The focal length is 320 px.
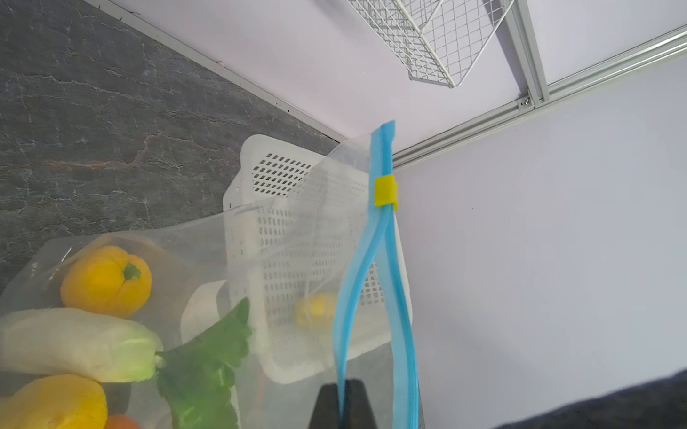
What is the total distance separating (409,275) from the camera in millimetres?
879

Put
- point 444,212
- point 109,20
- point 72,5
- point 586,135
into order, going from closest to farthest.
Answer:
1. point 72,5
2. point 109,20
3. point 586,135
4. point 444,212

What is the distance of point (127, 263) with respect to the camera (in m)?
0.245

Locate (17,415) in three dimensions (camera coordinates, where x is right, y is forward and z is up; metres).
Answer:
(-0.171, 0.159, -0.098)

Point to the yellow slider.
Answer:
[385, 191]

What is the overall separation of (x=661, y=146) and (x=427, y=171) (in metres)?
0.456

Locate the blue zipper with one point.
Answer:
[386, 246]

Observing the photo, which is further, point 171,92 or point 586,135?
point 586,135

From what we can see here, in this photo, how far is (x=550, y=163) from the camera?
2.367ft

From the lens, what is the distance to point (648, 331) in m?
0.598

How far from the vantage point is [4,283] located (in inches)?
9.91

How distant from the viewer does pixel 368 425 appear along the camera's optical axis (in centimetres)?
7.5

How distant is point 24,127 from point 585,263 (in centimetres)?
89.4

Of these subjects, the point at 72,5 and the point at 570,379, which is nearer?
the point at 72,5

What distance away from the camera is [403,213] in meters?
0.912

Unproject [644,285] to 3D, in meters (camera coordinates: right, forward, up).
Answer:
(0.566, 0.609, -0.127)

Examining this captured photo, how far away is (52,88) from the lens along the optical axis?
313 millimetres

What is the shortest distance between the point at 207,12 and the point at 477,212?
2.234 feet

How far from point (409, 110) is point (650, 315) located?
59.3 centimetres
